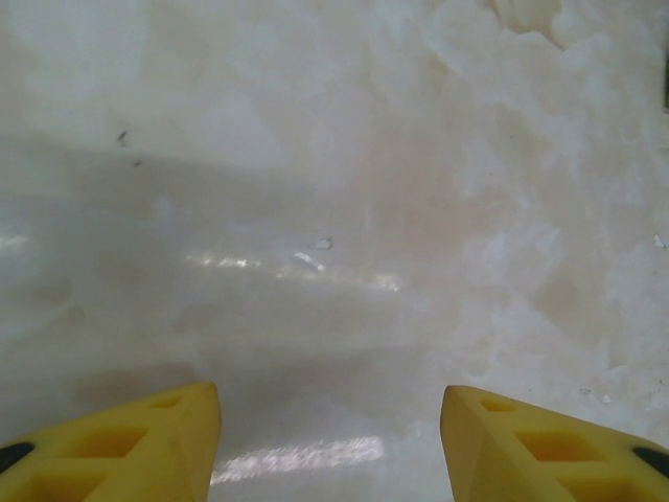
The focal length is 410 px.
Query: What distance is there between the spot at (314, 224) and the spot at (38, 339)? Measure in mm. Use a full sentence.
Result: A straight line from the spot at (314, 224) to the spot at (38, 339) would be 72 millimeters long.
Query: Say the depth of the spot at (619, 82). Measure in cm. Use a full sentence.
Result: Measured from the camera, the spot at (619, 82) is 18.3 centimeters away.
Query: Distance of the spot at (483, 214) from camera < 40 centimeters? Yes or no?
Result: yes
